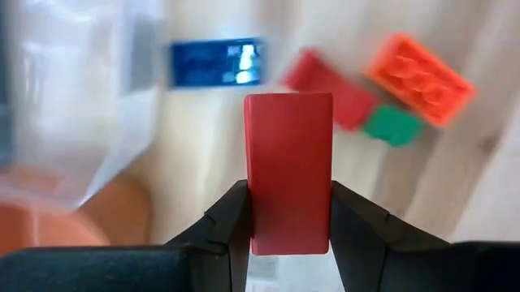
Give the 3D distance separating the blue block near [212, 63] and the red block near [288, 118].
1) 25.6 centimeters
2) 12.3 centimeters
2) 12.3 centimeters
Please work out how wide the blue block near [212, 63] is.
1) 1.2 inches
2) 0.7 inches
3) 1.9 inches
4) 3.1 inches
1) 1.2 inches
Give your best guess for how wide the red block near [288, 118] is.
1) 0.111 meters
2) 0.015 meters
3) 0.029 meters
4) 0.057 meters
3) 0.029 meters
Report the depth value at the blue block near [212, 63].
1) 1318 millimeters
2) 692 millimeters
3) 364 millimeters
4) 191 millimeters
4) 191 millimeters
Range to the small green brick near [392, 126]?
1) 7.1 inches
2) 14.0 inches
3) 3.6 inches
1) 7.1 inches
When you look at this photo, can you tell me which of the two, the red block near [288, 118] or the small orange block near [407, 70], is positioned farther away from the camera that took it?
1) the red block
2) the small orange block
2) the small orange block
